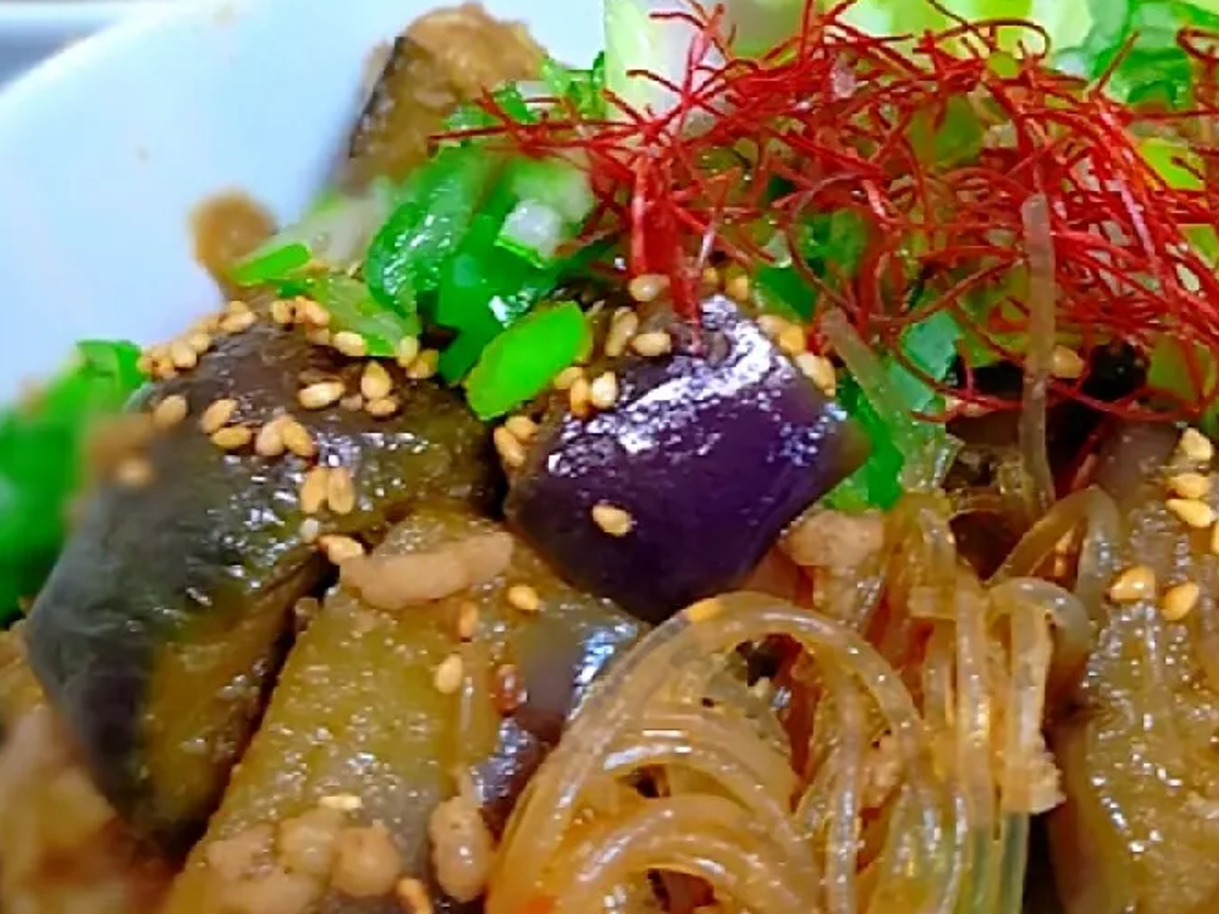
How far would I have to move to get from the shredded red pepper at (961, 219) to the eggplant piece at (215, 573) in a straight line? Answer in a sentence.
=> In the real scene, the shredded red pepper at (961, 219) and the eggplant piece at (215, 573) are separated by 5.7 cm, point to point.
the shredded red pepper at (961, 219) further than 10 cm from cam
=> yes
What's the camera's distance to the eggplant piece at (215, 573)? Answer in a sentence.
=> In camera coordinates, the eggplant piece at (215, 573) has a depth of 19.5 cm.
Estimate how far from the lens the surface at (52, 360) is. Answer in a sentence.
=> From the lens, the surface at (52, 360) is about 21.9 cm away.
